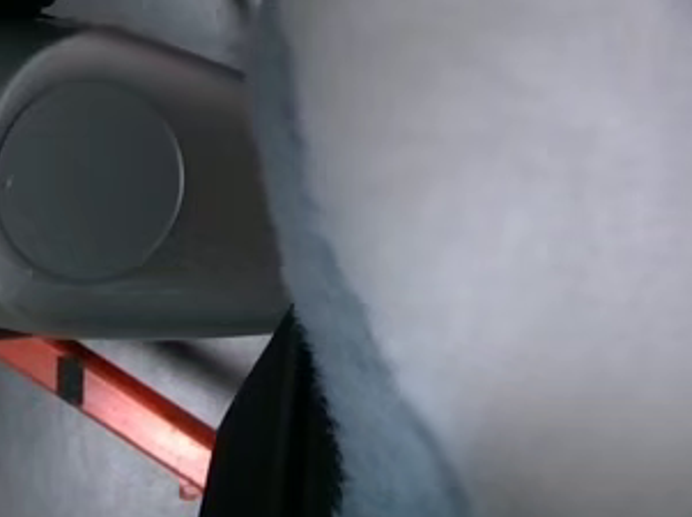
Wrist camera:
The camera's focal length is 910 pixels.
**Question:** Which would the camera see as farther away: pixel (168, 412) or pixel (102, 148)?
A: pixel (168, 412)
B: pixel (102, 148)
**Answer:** A

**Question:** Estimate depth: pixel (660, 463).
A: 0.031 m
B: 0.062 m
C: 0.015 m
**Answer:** B

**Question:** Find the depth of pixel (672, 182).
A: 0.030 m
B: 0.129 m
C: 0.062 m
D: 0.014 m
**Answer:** C

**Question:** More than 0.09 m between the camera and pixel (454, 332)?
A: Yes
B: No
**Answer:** B

